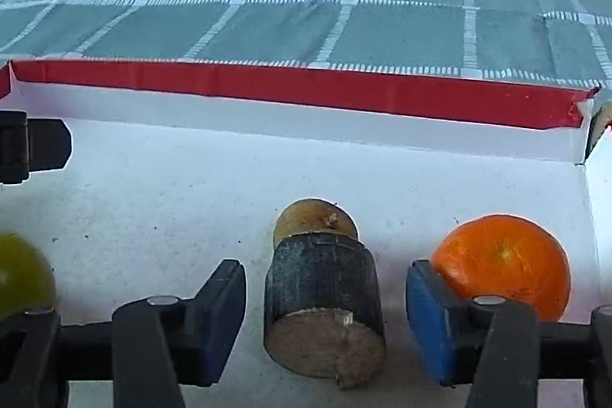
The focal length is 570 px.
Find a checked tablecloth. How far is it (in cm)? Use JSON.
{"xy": [410, 9], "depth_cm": 41.7}
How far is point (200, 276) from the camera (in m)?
0.199
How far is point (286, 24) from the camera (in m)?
0.400
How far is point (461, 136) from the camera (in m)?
0.249
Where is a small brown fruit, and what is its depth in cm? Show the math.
Location: (306, 220)
Opposite edges: (275, 224), (350, 218)
Size in pixels = sqrt((350 - 275)**2 + (224 - 218)**2) = 75 px
Actual size ~ 2.5 cm
Depth = focal length * actual size / size in pixels = 570 * 2.5 / 75 = 19.0 cm
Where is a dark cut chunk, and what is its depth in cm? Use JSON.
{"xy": [323, 301], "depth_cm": 14.8}
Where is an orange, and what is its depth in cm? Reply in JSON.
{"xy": [502, 260], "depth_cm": 15.5}
